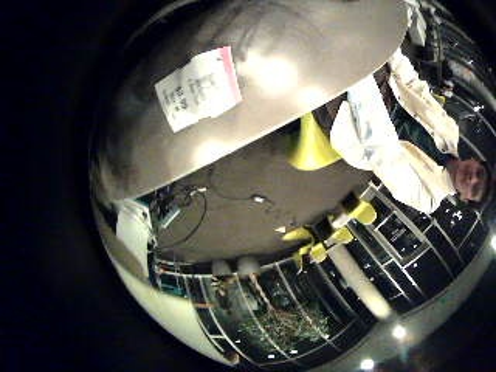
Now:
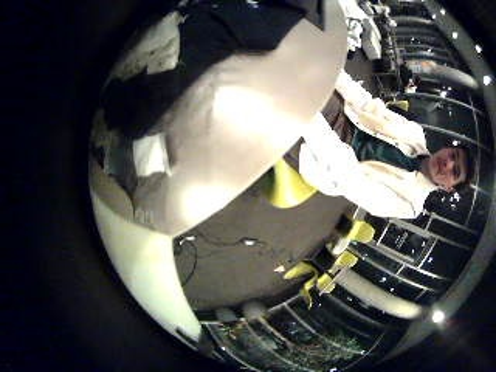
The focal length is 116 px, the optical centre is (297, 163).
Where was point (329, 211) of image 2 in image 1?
[340, 184]
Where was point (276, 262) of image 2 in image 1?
[279, 223]
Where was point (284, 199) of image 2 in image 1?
[304, 160]
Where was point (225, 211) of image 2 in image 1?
[241, 165]
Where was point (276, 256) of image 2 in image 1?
[280, 217]
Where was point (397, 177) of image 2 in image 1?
[426, 166]
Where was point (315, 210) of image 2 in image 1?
[328, 180]
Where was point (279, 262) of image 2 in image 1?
[282, 223]
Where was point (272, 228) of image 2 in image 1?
[283, 189]
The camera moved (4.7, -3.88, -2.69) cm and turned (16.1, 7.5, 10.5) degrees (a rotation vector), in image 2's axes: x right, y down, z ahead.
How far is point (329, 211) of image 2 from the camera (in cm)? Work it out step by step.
In image 1: (340, 184)
Lens distortion: small
With the camera's turn undone = (340, 184) rotated by (-16.1, -7.5, -10.5) degrees = (333, 211)
Parallax in x = 333 - 329 = 4 px, too small to triangulate
Estimated depth ≈ 187.6 cm
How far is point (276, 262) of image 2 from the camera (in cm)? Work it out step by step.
In image 1: (279, 223)
Lens distortion: too large to triangulate
Estimated depth ≈ 137.5 cm
